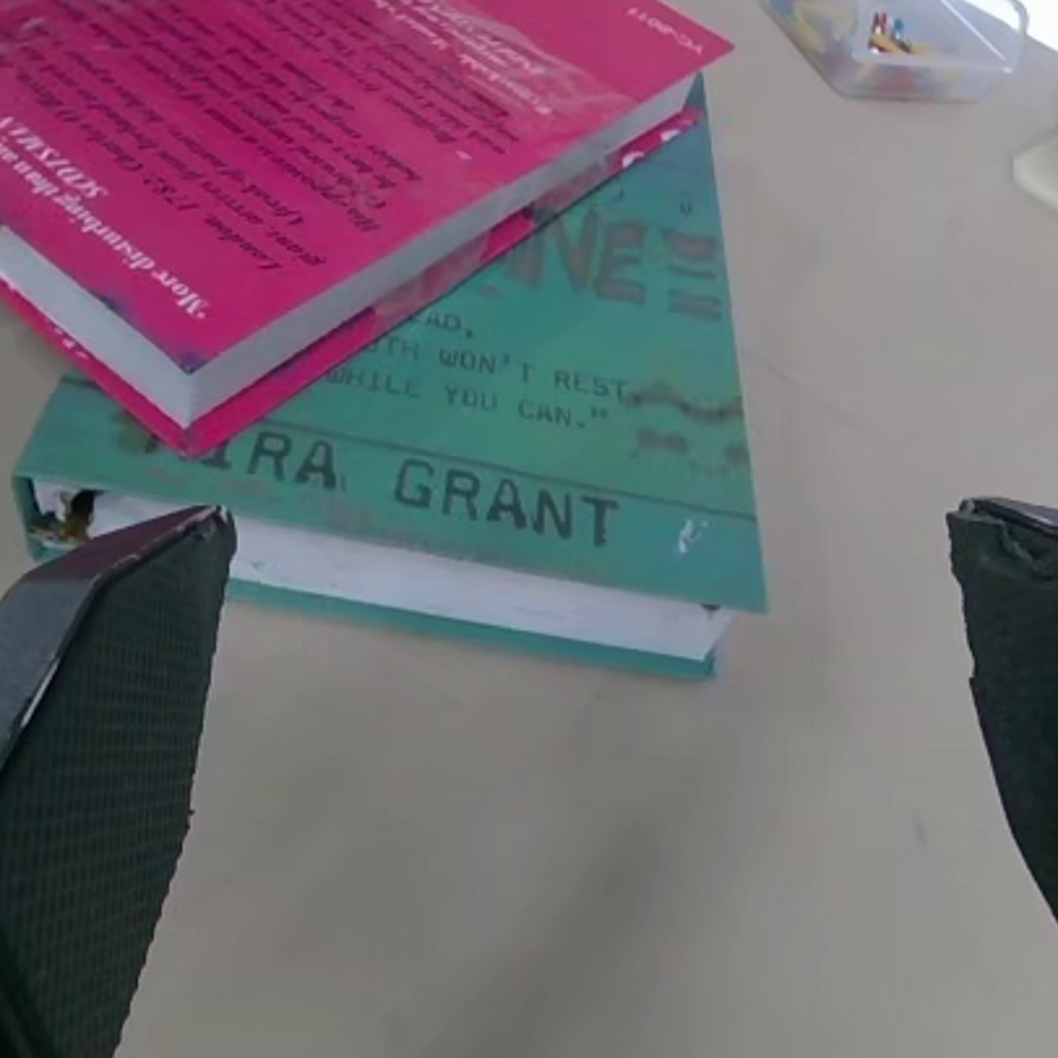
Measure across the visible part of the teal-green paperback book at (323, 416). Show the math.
True size ≈ 17.0 cm
Edge pixels: (25, 455), (736, 364)
Size in the image = sqrt((736 - 25)^2 + (455 - 364)^2) = 717 px
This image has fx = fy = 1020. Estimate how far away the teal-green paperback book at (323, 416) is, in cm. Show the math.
Depth = focal length * true size / size in the image = 1020 * 17.0 / 717 = 24.2 cm
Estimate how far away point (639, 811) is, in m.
0.213
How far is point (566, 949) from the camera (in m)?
0.192
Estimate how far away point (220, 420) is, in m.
0.217
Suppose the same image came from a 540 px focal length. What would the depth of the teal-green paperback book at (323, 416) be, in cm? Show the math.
Depth = focal length * true size / size in the image = 540 * 17.0 / 717 = 12.8 cm
